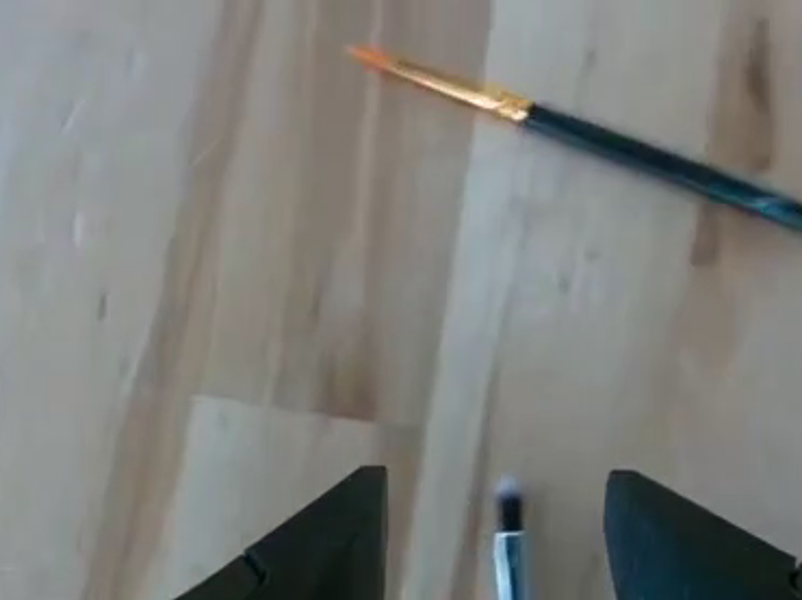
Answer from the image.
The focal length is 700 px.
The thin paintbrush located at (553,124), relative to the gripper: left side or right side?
right

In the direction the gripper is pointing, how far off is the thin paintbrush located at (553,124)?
about 4.7 cm

